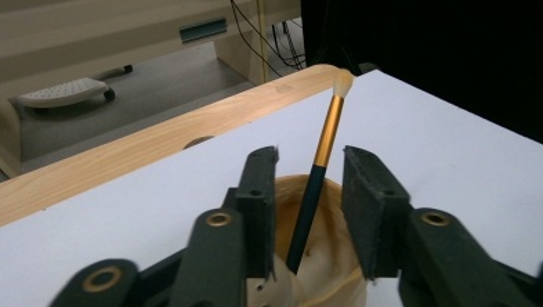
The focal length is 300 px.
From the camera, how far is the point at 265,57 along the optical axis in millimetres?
1501

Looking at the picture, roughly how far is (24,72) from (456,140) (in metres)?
1.33

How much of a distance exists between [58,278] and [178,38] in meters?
1.24

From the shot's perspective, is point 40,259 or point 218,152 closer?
point 40,259

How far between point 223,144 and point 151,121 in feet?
4.23

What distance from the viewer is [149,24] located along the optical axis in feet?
3.88

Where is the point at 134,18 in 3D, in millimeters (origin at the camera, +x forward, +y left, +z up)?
(1148, 519, 512)

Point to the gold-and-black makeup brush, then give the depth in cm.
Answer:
(317,172), 13.4 cm

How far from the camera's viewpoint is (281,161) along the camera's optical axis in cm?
28.1

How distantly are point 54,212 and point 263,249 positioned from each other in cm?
25.3

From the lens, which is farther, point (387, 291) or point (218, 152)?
point (218, 152)

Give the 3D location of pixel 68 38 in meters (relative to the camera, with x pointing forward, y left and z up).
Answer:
(1.076, 0.719, 0.409)

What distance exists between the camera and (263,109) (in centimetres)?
38.4

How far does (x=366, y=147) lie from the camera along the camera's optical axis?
28.6 cm

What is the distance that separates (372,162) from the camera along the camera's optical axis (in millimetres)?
95

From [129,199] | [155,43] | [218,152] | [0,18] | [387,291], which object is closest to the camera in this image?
[387,291]

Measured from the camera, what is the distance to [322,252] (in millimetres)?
159

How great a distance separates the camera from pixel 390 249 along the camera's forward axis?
0.249ft
